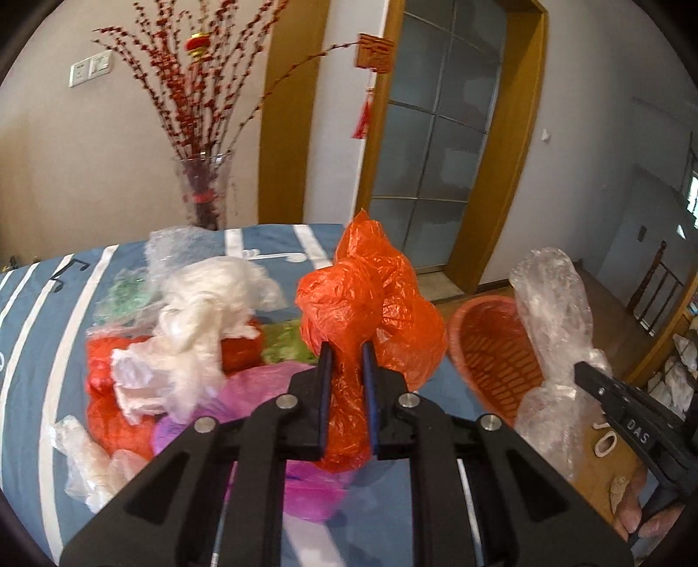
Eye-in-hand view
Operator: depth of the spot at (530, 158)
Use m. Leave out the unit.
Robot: 1.197
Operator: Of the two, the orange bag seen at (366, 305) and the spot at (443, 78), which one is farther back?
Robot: spot at (443, 78)
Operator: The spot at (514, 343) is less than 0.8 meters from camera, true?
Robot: yes
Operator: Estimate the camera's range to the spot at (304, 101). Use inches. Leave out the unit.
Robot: 26.1
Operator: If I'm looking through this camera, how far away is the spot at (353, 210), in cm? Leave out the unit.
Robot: 99.1
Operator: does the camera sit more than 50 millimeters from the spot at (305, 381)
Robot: yes
